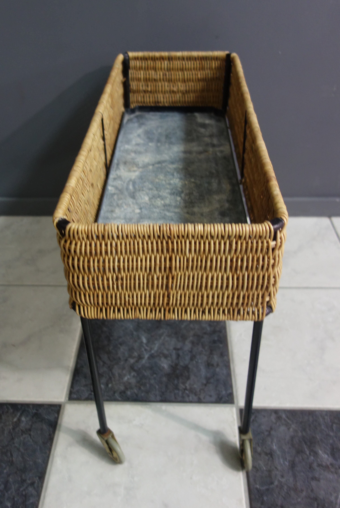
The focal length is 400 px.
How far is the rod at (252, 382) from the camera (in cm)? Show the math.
Edges: (258, 321), (244, 434)
Real size ≈ 21.2 cm
Size in the image = sqrt((258 - 244)^2 + (434 - 321)^2) = 114 px
Distance from the camera = focal length * real size / size in the image = 400 * 21.2 / 114 = 74.4 cm
